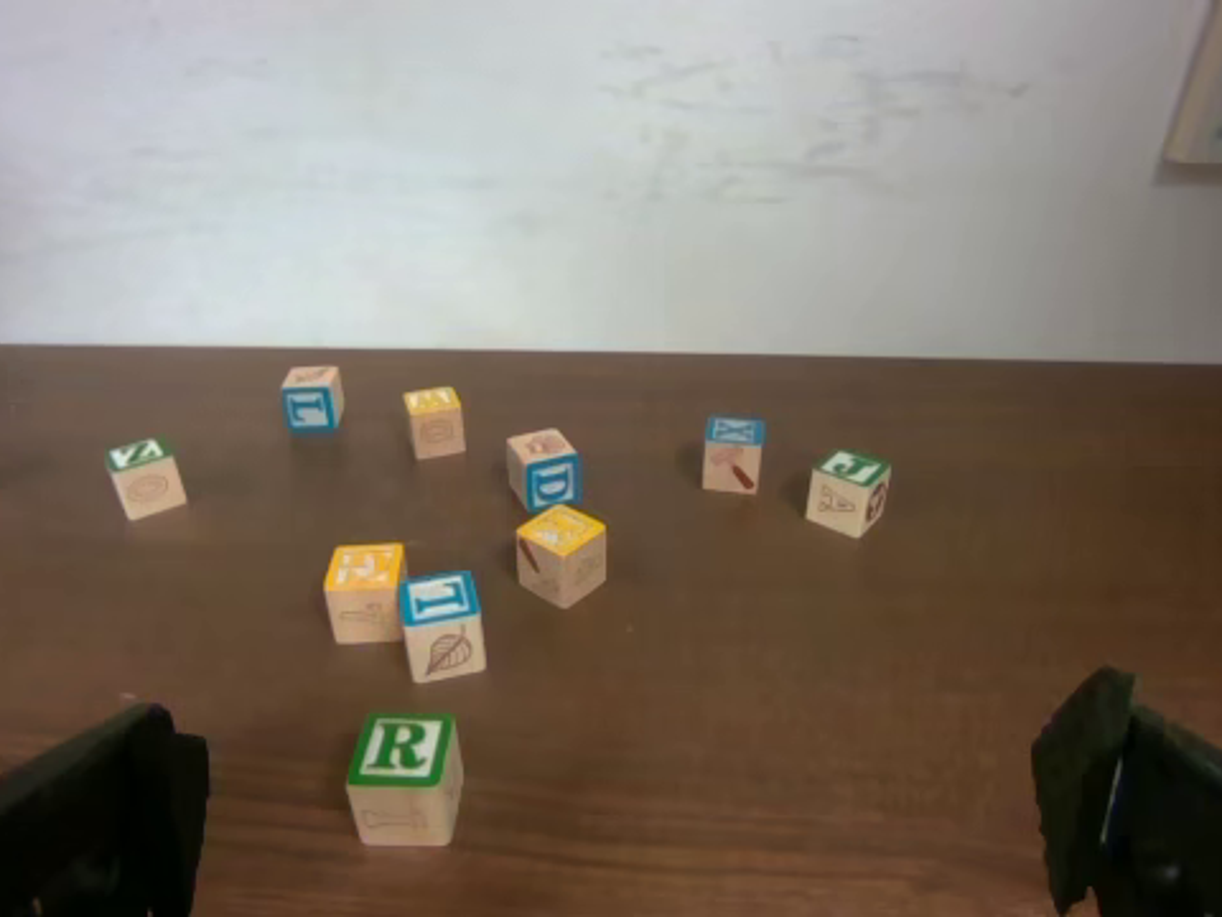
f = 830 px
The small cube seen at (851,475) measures 3.7cm across.
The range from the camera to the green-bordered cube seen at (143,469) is 43.5cm.
